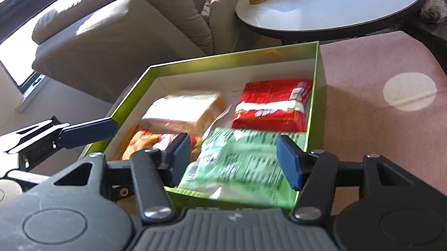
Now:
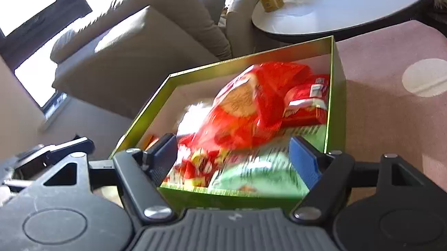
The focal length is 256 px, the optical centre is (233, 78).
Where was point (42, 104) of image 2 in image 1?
[20, 84]
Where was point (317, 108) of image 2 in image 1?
[296, 111]
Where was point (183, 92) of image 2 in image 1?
[163, 83]
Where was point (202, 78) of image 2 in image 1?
[182, 71]
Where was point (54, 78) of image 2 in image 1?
[34, 59]
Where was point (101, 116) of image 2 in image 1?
[78, 97]
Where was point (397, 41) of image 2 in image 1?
[381, 50]
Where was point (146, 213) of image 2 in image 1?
on the gripper
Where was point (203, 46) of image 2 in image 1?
[184, 35]
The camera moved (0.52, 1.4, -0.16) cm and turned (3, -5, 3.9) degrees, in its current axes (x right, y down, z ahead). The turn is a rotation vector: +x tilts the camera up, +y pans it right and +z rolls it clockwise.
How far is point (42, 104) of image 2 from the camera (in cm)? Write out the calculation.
In image 1: (20, 84)
Lens distortion: too large to triangulate
Depth ≈ 101.1 cm
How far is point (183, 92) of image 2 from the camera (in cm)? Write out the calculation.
In image 1: (163, 83)
Lens distortion: small
Without the rotation = (163, 83) rotated by (-3, 5, -3.9) degrees = (187, 100)
Shift in y = 100 − 92 = 8 px, too small to triangulate
Depth ≈ 43.2 cm
